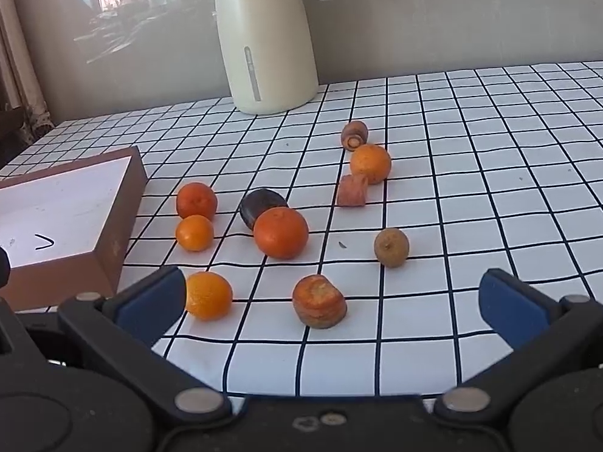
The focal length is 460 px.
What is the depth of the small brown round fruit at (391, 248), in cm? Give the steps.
Actual size: about 3.0 cm
Edge pixels: (391, 227), (391, 268)
Apparent size = 268 - 227 = 41 px
Depth = focal length * actual size / apparent size = 460 * 3.0 / 41 = 33.7 cm
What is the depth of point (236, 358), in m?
0.269
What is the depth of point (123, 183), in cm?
42.7
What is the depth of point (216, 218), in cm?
42.6
